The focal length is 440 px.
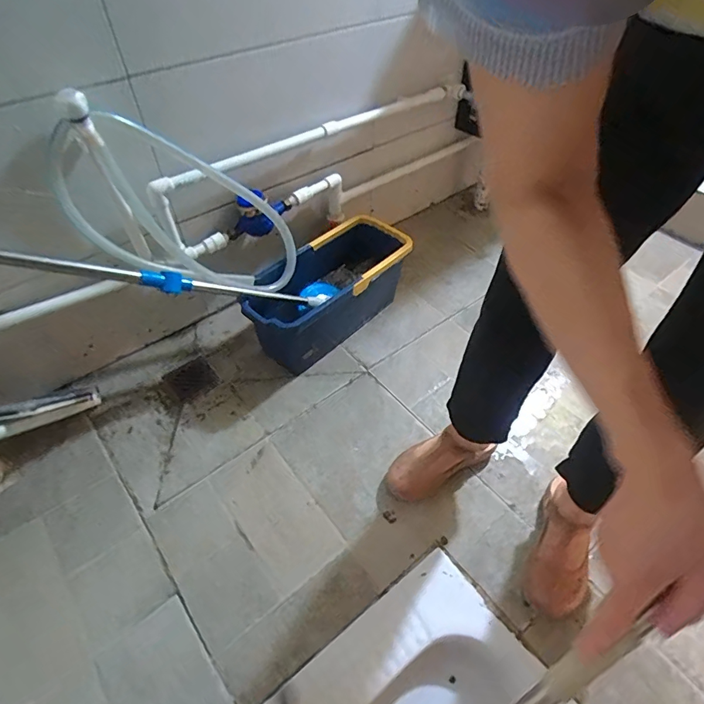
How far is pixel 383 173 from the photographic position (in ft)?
4.179

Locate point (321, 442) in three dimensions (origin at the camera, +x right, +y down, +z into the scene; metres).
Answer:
(-0.068, 0.200, 0.983)

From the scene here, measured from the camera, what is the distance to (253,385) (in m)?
1.083

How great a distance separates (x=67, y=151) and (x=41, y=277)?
0.255m

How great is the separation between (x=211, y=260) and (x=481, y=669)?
39.05 inches

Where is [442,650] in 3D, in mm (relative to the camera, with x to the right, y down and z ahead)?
(162, 536, 798)

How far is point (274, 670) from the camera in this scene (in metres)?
0.712

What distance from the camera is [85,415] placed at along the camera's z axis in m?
0.982

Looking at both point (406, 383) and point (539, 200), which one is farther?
point (406, 383)

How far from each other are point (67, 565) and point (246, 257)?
760 mm

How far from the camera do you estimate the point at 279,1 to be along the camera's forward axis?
33.70 inches

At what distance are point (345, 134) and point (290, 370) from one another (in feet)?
2.031

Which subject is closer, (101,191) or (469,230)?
(101,191)

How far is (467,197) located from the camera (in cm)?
159.3

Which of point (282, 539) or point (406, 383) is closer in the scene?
point (282, 539)

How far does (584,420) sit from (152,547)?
3.065 ft

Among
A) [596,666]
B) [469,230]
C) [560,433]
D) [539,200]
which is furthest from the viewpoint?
[469,230]

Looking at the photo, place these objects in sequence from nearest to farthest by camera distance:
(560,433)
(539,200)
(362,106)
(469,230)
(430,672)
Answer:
(539,200), (430,672), (560,433), (362,106), (469,230)

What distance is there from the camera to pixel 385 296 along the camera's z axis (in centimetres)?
124.4

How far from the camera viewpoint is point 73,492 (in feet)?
2.965

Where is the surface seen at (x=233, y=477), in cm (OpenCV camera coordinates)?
(-24.8, 26.3, 93.6)

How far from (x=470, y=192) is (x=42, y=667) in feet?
5.451

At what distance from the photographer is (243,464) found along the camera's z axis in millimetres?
954
